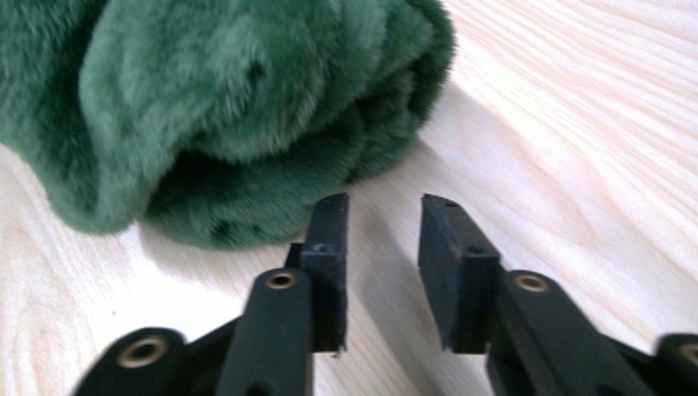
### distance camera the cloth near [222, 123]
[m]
It's 0.090 metres away.

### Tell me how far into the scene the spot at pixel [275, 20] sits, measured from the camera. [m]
The depth is 0.081 metres.

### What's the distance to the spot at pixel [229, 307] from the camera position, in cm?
Roughly 12.2 centimetres.

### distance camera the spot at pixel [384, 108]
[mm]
Close to 124 millimetres.

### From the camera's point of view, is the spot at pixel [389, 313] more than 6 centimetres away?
yes

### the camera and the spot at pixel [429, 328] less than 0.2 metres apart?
yes

